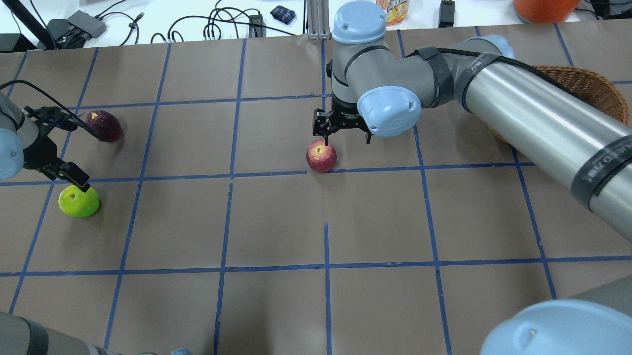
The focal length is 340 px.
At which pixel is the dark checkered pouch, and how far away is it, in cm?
(285, 16), 121.0 cm
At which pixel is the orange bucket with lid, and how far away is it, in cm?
(533, 12), 110.9 cm
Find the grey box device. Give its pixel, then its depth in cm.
(94, 27), 122.8 cm
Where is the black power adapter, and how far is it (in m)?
(447, 8), 1.175 m
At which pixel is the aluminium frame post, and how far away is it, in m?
(318, 11), 0.976 m
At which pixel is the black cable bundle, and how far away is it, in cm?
(255, 21), 118.6 cm
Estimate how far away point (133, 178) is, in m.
0.905
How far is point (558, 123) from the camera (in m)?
0.335
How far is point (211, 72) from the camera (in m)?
1.042
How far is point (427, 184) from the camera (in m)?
0.855
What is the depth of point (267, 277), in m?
0.781
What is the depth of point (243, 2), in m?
1.283
